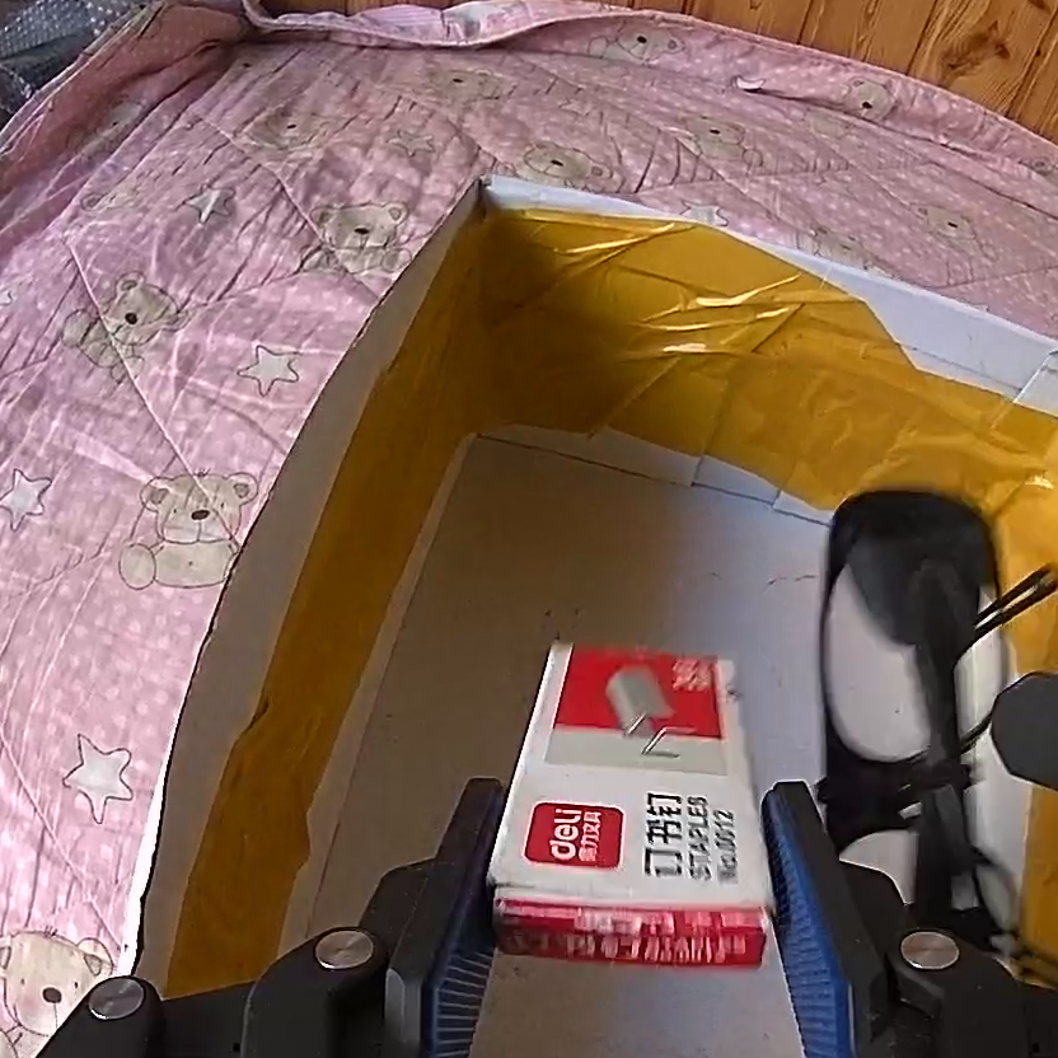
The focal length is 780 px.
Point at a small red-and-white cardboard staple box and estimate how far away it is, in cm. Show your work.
Location: (637, 819)
Endpoints: (508, 798), (759, 815)
Size in pixels = sqrt((759 - 508)^2 + (815 - 798)^2) = 252 px
Physical size: about 3.5 cm
Distance = focal length * physical size / size in pixels = 780 * 3.5 / 252 = 10.8 cm
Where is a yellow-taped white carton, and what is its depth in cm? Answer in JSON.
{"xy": [332, 450], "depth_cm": 17.1}
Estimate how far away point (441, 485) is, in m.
0.289
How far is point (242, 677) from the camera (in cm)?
14.3
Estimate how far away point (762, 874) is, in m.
0.098
